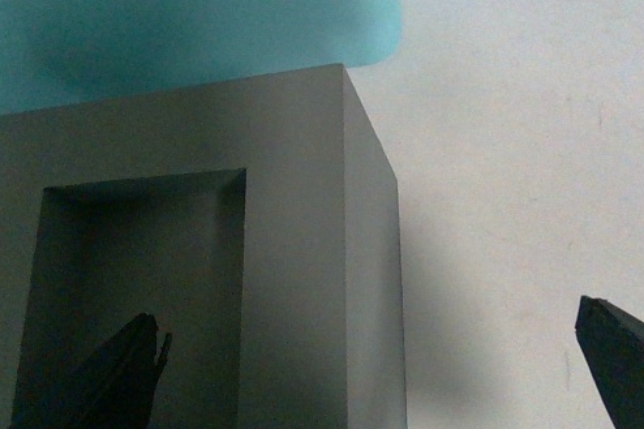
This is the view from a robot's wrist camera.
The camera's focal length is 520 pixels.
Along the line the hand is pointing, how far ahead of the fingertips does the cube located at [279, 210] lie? 8 mm in the pointing direction.
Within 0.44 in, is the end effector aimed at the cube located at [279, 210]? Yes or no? no
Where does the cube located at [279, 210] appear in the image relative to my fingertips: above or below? In the image, the cube located at [279, 210] is above the fingertips.
